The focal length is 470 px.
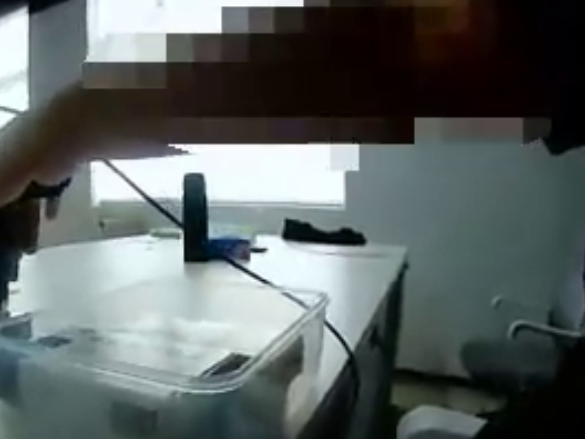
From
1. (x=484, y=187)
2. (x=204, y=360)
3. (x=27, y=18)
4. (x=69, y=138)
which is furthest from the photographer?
(x=27, y=18)

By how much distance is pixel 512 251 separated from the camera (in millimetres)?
2349

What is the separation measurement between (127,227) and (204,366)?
9.574ft

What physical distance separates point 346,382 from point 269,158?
236.6 cm

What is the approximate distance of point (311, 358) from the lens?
0.340 metres

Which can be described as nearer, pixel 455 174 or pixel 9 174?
pixel 9 174

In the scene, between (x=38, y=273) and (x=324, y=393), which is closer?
(x=324, y=393)

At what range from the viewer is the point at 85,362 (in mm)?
211

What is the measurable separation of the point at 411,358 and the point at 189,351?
97.56 inches

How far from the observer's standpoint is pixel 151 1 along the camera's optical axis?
2883 millimetres

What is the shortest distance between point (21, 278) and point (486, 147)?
230.7 cm

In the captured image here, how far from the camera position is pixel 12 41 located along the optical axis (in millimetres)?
3200

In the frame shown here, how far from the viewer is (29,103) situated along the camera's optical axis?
122.55 inches

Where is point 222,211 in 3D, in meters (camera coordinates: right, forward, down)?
(-0.416, 2.800, -0.045)

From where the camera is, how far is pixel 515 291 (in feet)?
7.684

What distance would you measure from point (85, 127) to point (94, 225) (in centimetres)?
296.0

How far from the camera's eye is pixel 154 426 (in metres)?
0.181

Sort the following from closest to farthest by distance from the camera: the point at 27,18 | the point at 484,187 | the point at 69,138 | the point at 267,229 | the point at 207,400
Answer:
the point at 207,400 → the point at 69,138 → the point at 484,187 → the point at 267,229 → the point at 27,18

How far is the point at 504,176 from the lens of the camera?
2356 millimetres

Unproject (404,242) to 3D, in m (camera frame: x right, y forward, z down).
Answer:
(0.619, 2.527, 0.104)

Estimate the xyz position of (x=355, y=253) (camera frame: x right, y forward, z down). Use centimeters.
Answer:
(20.7, 151.6, 10.3)

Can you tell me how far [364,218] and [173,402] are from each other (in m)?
2.446
